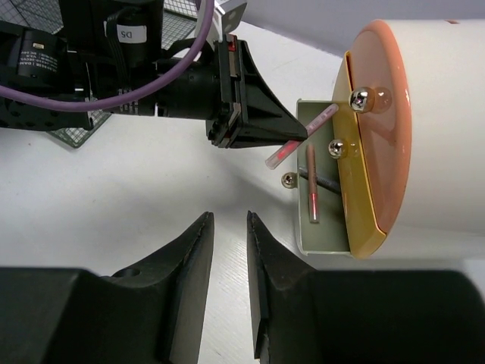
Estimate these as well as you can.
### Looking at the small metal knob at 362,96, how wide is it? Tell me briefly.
Maybe 2.1 cm.

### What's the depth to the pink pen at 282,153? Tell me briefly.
About 31.6 cm from the camera.

